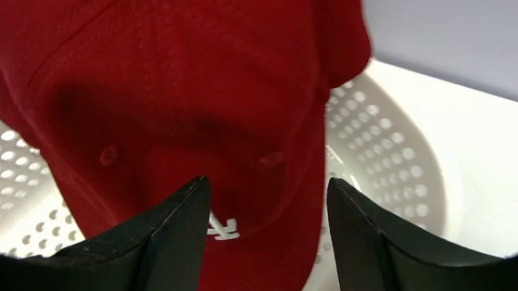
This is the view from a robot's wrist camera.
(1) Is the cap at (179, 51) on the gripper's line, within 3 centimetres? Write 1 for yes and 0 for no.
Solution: 0
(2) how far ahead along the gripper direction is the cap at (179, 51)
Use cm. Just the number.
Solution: 1.2
